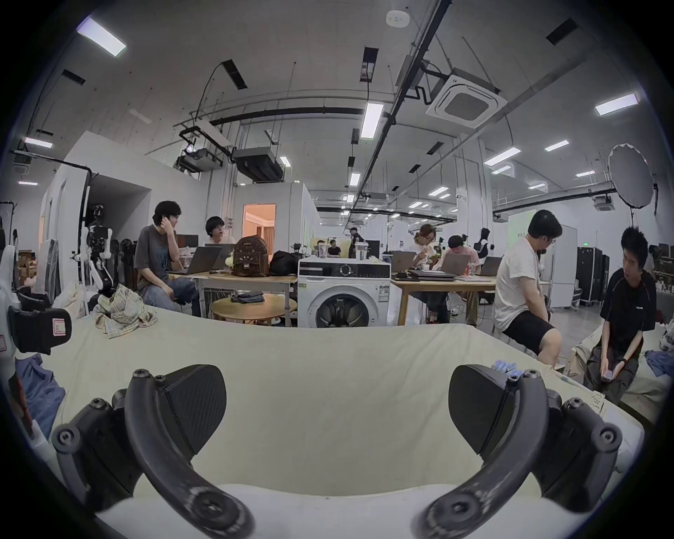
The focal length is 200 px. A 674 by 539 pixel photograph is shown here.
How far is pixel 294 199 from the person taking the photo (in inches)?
234.99

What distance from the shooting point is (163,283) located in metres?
1.233

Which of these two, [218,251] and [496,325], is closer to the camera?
[496,325]

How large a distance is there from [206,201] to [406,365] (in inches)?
261.43

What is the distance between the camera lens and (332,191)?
7601 mm

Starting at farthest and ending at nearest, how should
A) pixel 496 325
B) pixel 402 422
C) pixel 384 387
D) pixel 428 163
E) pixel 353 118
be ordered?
pixel 428 163
pixel 353 118
pixel 496 325
pixel 384 387
pixel 402 422

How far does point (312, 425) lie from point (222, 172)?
6.783m

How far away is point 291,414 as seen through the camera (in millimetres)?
333

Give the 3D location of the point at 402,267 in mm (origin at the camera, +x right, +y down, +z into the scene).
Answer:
(559, -16, 1631)

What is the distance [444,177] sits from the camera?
6267 millimetres

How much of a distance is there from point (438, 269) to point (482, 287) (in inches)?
17.69

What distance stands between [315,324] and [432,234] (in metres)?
1.652

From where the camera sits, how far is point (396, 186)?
25.873ft

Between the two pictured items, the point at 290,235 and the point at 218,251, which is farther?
the point at 290,235

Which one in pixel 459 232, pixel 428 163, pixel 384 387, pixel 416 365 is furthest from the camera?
pixel 428 163

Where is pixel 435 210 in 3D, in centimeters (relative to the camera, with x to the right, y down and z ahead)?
(417.1, -250.7, 752.3)

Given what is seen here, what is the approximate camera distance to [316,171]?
732.1 cm

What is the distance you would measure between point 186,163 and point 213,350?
6.135 meters

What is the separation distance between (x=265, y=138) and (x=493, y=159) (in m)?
6.809

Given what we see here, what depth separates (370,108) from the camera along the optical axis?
8.805 feet

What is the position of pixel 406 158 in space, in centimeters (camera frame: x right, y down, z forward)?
(285.8, -454.7, 704.6)

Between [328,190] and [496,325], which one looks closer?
[496,325]

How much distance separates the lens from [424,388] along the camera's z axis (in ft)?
1.358
